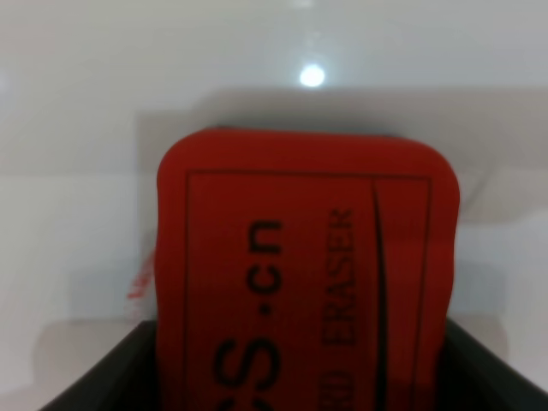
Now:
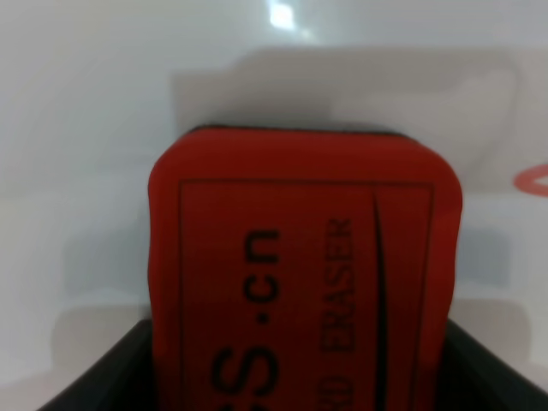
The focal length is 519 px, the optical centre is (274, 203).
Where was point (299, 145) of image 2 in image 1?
moved
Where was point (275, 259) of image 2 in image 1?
moved
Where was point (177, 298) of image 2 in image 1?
moved
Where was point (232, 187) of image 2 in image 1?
moved
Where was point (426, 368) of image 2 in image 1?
moved
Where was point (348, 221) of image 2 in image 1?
moved
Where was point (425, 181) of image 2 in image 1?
moved
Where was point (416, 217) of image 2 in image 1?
moved
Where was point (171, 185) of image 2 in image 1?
moved
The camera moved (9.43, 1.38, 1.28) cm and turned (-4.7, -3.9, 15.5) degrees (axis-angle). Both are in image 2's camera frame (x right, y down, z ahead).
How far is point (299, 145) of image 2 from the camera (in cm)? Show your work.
Match in image 1: it moved, so can't triangulate
Depth by eye ≈ 9.1 cm
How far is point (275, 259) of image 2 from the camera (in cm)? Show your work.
Match in image 1: it moved, so can't triangulate
Depth by eye ≈ 9.1 cm
